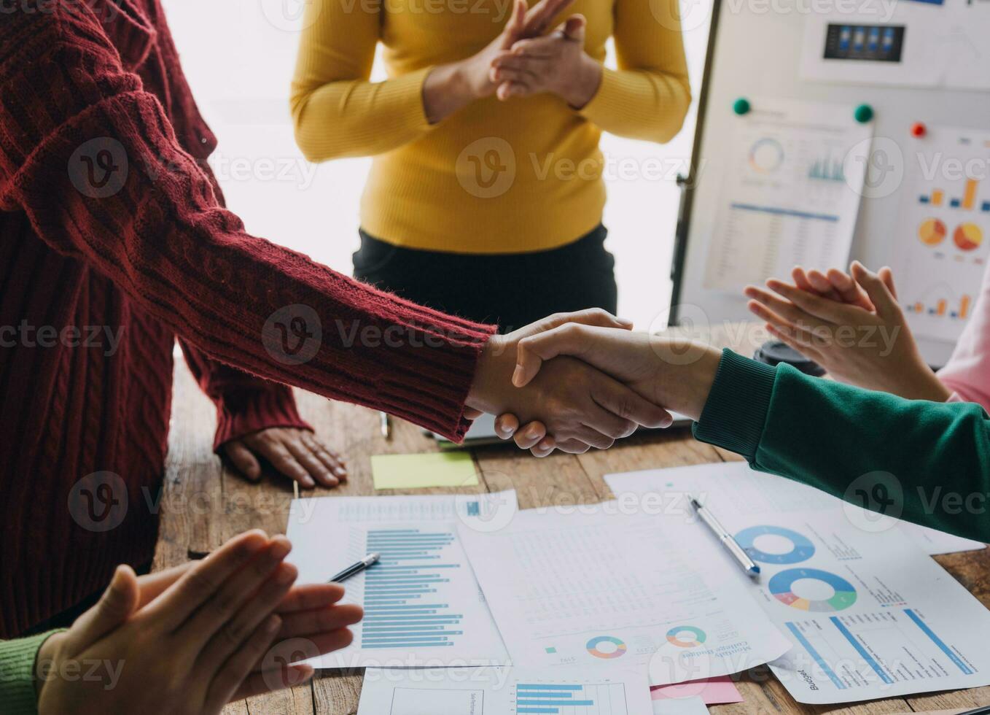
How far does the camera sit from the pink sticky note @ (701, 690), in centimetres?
Depth: 89.4 centimetres.
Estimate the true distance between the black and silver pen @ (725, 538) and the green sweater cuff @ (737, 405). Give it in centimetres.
About 10.9 centimetres, straight-line.
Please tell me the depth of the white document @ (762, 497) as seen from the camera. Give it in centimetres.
109.8 centimetres.
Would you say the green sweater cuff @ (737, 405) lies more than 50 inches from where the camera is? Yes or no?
no
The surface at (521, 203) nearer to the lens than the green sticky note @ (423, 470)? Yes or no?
no
